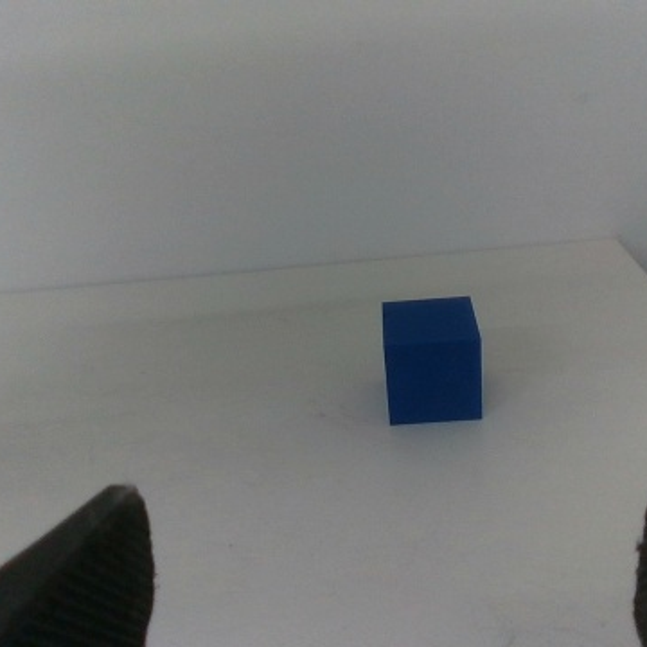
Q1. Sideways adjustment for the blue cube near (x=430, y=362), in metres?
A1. right 0.033

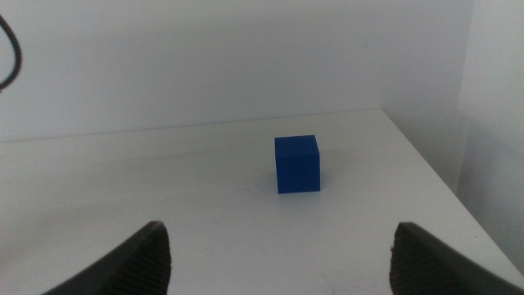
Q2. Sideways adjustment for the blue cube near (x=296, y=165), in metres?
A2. right 0.032

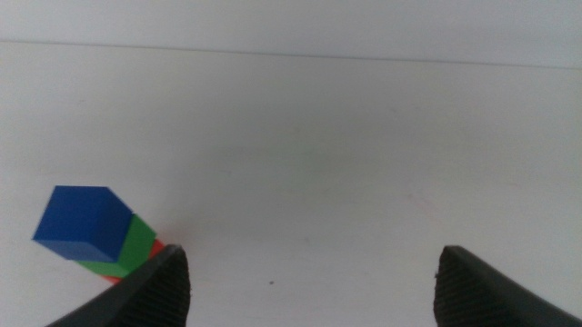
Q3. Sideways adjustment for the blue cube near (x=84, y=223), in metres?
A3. left 0.176

